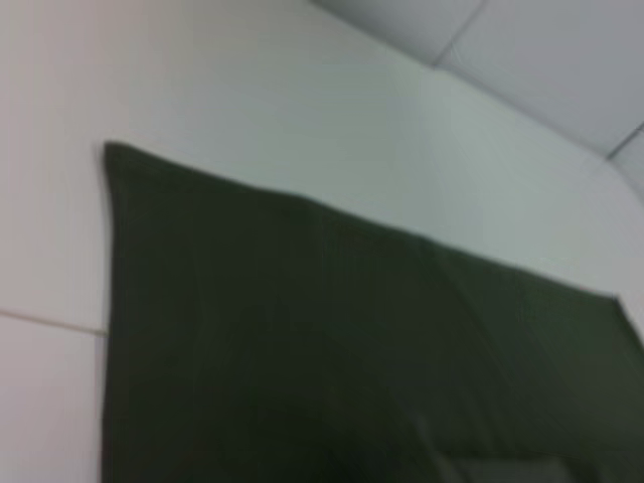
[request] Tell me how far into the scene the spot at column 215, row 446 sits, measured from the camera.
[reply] 272 mm
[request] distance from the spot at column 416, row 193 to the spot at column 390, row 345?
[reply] 207 mm
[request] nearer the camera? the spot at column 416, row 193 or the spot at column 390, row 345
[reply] The spot at column 390, row 345
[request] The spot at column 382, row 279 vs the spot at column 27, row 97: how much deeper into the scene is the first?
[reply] 59 mm
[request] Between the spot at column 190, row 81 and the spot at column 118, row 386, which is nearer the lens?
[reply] The spot at column 118, row 386
